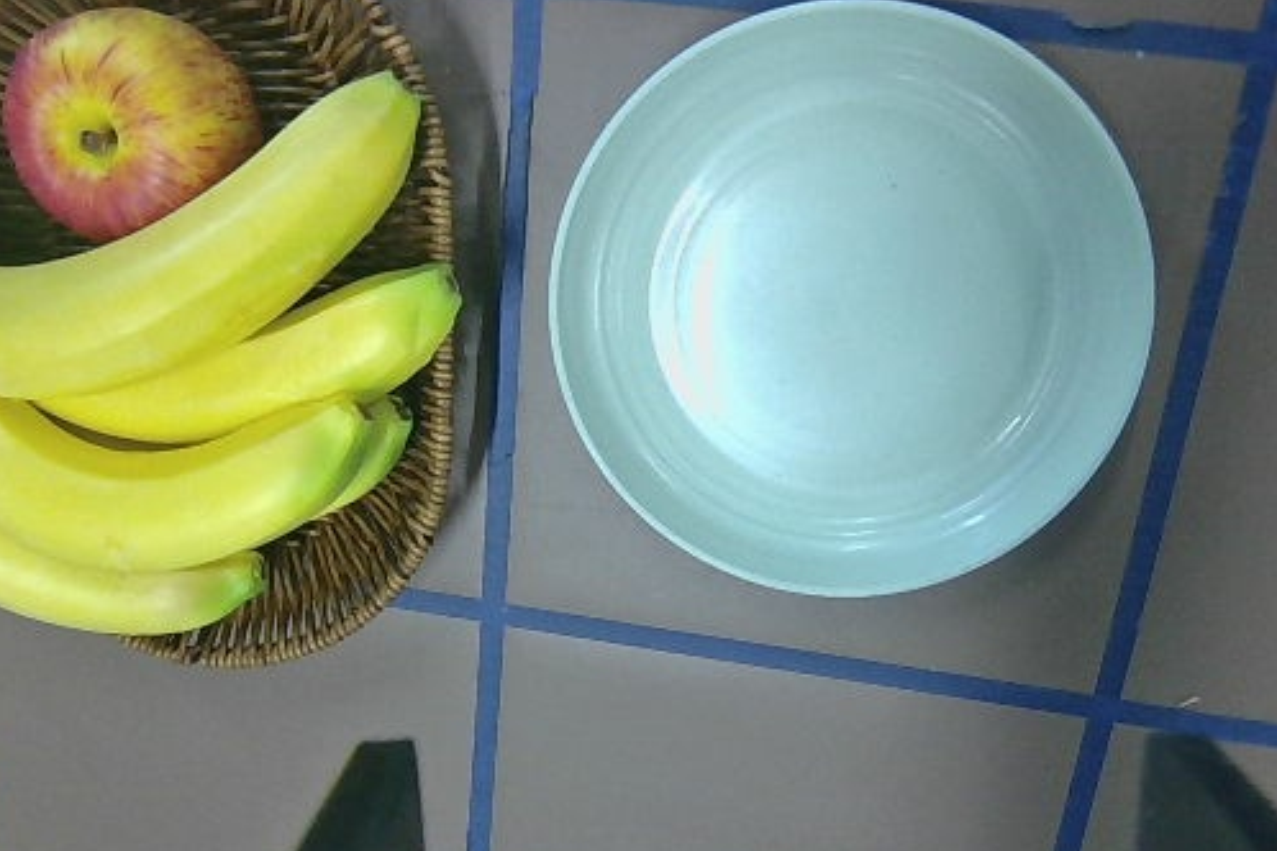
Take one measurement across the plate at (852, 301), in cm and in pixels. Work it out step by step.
Actual span ≈ 19.6 cm
Edge pixels: (550, 297), (1152, 297)
Span in the image = 1152 - 550 = 602 px
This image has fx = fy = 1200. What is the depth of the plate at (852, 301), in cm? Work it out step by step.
Distance = focal length * actual span / span in the image = 1200 * 19.6 / 602 = 39.1 cm
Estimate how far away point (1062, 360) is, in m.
0.399
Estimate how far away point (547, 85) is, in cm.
40.9
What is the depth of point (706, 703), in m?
0.474
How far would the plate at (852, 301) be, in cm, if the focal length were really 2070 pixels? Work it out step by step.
Distance = focal length * actual span / span in the image = 2070 * 19.6 / 602 = 67.4 cm
